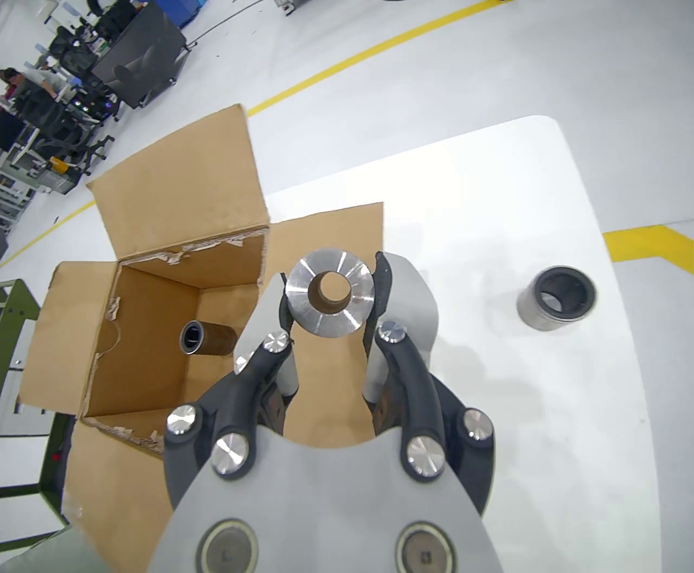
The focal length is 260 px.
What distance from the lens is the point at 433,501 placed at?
51mm

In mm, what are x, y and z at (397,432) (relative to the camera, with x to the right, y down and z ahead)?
(16, 39, 63)

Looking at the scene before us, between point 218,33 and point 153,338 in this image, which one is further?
point 218,33

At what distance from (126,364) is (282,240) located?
1.118 ft

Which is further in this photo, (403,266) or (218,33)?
(218,33)

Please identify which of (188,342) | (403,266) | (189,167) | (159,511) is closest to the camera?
(403,266)

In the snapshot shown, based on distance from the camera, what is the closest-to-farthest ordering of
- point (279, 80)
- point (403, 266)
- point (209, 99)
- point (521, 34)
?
1. point (403, 266)
2. point (521, 34)
3. point (279, 80)
4. point (209, 99)

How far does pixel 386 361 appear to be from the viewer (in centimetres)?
8.0

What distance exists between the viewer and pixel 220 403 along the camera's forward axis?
7.5cm

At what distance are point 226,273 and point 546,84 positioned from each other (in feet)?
4.760

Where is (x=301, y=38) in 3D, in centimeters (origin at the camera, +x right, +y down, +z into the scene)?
(-29.0, -205.6, 212.6)

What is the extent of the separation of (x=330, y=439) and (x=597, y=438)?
0.264 metres

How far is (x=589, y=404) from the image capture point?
0.229 m

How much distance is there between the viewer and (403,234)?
0.376 meters

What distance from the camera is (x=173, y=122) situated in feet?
8.374

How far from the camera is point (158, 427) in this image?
315mm

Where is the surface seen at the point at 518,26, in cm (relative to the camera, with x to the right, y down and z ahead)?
(95.2, -128.6, 117.1)

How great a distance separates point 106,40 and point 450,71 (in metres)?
3.579

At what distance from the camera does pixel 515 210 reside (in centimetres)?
31.4

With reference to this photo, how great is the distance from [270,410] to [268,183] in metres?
1.667

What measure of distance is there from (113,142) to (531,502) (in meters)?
4.799

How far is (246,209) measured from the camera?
27.5 centimetres

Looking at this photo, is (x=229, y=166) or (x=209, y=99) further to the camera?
(x=209, y=99)
